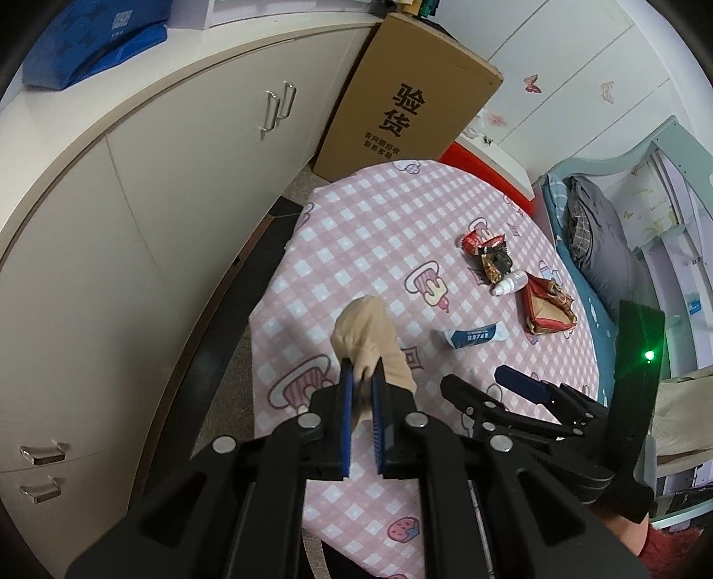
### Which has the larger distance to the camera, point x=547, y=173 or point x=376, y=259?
Point x=547, y=173 is deeper.

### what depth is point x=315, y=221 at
Maybe 23.9 centimetres.

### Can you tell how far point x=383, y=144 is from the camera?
I'd say 97.6 centimetres.

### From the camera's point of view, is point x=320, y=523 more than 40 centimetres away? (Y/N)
N.

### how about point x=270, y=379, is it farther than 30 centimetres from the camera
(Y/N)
N.

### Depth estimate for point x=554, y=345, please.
32.6 centimetres, roughly.

